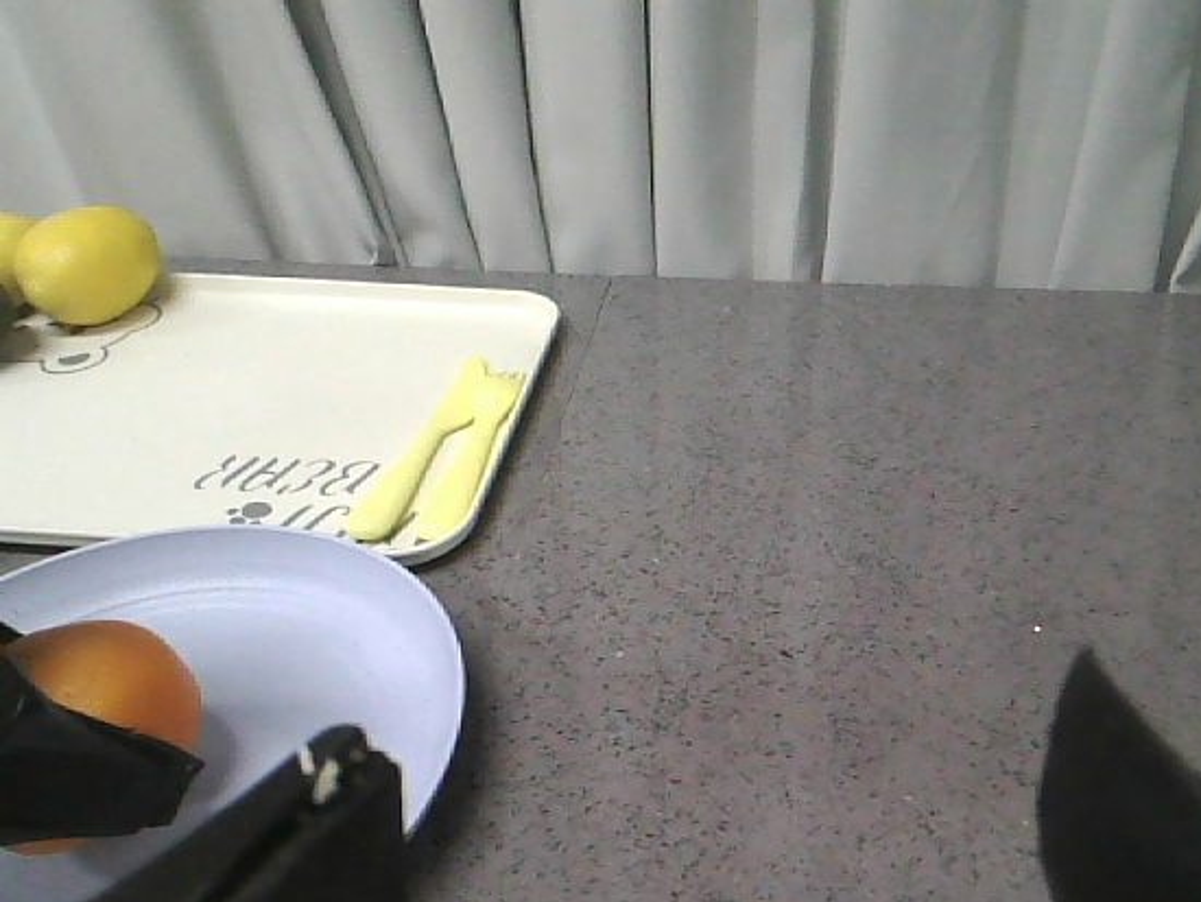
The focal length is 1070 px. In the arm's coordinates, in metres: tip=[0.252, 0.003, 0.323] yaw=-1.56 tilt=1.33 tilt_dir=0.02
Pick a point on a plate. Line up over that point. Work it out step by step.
Plate: at (302, 632)
Going straight down, the gripper lands: below the picture
Gap right in the picture ≈ -0.167 m
Gap up in the picture ≈ 0.250 m
Picture right, in the arm's axes = (cos(yaw), sin(yaw)) = (cos(-1.56), sin(-1.56)) = (0.011, -1.000)
Picture up, in the arm's axes = (-sin(yaw), cos(yaw)) = (1.000, 0.011)
Move = gap right × picture right + gap up × picture up = -0.167 × (0.011, -1.000) + 0.250 × (1.000, 0.011) = (0.248, 0.170) m
Goal = tip + move = (0.252, 0.003) + (0.248, 0.170) = (0.500, 0.173) m
Distance to move = √(0.248² + 0.170²) = 0.301 m
Lined up before the move (within 0.02 m)? 0.301 ≥ 0.02, so no
